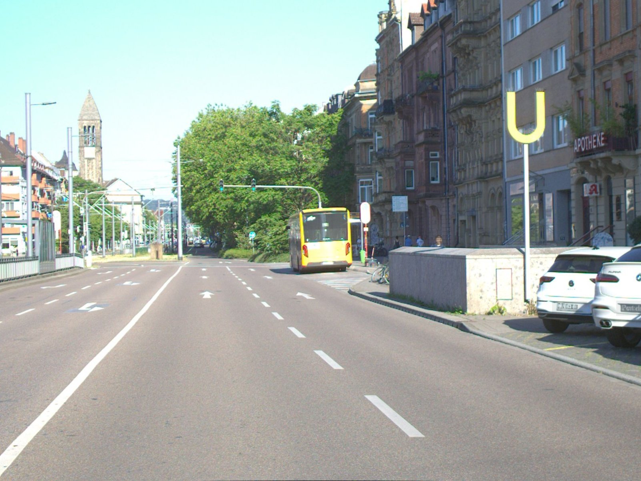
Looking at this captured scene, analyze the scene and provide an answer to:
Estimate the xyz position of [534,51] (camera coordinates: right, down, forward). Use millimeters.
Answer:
(10792, -9444, 69250)

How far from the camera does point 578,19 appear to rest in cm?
6111

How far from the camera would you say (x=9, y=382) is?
15.3 meters

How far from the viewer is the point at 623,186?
2173 inches

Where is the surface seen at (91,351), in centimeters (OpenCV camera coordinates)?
(-326, 157, 1951)

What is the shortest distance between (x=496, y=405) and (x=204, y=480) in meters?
4.83

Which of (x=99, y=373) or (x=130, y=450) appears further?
(x=99, y=373)

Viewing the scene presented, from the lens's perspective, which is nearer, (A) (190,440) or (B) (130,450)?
(B) (130,450)

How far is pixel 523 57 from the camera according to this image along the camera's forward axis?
7214 cm

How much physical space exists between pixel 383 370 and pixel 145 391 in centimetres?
363

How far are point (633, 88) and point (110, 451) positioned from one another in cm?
4612

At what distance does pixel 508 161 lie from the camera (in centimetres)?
7604

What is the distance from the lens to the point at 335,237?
6880cm

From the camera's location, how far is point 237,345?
67.3 ft

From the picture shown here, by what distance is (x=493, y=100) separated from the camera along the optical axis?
78.4 m

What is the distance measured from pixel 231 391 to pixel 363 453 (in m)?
4.41

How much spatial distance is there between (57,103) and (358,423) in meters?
56.8

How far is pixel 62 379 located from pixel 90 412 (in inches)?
127

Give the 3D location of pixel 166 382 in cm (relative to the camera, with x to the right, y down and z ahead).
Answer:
(-168, 154, 1497)

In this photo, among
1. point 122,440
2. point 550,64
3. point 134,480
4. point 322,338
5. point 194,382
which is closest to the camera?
point 134,480

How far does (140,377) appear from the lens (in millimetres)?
15419

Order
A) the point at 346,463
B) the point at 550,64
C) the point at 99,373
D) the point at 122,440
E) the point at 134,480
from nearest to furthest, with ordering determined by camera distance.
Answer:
the point at 134,480 < the point at 346,463 < the point at 122,440 < the point at 99,373 < the point at 550,64

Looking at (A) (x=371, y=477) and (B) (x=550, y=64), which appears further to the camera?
(B) (x=550, y=64)
